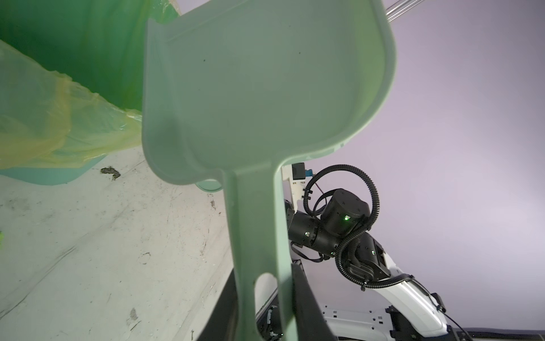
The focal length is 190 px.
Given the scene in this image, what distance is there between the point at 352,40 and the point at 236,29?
0.08 meters

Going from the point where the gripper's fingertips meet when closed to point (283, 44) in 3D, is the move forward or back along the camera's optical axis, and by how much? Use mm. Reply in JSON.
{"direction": "forward", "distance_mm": 28}

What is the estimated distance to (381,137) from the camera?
706 millimetres

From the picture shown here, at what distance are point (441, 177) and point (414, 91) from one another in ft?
0.94

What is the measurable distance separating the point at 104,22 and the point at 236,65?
0.29 meters

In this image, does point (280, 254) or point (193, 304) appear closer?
point (280, 254)

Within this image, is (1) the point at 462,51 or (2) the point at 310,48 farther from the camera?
(1) the point at 462,51

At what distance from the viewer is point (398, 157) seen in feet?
2.25

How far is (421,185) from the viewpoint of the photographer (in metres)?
0.66

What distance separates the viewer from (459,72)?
1.964ft

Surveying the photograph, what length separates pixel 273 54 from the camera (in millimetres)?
124

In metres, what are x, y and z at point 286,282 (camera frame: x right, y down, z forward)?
(0.007, 0.041, 0.074)

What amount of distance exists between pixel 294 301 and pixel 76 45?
17.23 inches

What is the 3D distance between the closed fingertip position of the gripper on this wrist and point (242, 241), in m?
0.03

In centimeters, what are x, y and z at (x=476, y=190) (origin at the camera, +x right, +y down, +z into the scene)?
(64.8, 6.5, 59.4)

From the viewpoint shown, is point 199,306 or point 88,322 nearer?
point 88,322

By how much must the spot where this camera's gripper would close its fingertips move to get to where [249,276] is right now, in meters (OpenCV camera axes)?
(-0.006, -0.011, -0.019)

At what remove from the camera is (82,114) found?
149 mm

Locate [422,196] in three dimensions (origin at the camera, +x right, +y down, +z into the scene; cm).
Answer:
(53.2, 9.2, 65.8)

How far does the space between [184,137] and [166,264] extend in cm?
37.1

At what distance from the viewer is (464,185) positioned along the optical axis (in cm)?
60.6

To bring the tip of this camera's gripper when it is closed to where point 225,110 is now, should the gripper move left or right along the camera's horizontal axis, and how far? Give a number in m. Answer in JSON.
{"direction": "left", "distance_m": 0.028}

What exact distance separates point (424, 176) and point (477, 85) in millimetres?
289

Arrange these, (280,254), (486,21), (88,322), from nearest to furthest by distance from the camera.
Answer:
(280,254), (88,322), (486,21)

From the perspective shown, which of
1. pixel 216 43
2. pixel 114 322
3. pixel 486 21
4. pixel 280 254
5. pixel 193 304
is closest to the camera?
pixel 280 254

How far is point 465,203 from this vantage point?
0.61 metres

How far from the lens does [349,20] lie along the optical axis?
0.10 m
